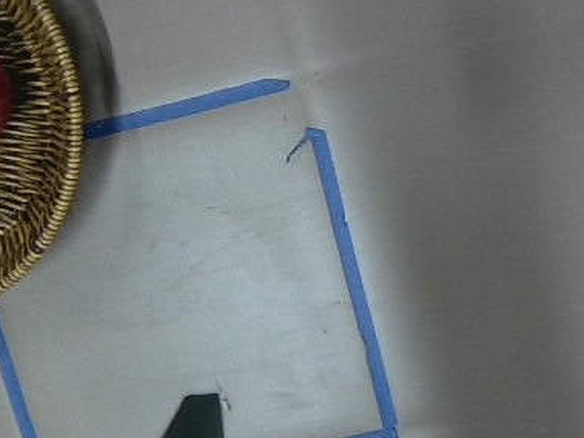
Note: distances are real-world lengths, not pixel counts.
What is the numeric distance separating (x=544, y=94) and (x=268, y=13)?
0.172m

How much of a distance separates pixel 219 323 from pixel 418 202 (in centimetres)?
15.0

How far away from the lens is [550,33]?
407 mm

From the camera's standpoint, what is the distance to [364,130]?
1.429 feet

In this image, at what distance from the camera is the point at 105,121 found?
456 millimetres

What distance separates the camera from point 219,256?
18.37 inches

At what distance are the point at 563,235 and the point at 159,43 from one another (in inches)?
10.77

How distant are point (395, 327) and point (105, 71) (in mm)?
240

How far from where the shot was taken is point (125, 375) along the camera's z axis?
494 mm

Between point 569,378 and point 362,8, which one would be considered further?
point 569,378

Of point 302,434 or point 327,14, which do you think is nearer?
point 327,14

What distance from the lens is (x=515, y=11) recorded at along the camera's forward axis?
40.7cm

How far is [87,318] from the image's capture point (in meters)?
0.488

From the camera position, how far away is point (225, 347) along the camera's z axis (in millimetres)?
480

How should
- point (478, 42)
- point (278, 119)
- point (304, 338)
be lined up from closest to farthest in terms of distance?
1. point (478, 42)
2. point (278, 119)
3. point (304, 338)

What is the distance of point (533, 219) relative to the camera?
434 mm

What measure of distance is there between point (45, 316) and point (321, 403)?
0.615 feet

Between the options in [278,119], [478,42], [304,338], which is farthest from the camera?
[304,338]

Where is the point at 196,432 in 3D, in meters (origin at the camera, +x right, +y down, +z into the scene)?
(-0.016, 0.037, 0.131)

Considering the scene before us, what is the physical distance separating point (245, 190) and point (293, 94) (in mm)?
67

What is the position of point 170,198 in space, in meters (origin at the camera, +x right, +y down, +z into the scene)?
(-0.075, -0.013, 0.462)

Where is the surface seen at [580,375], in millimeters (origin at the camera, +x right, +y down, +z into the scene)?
(185, 101, 452)
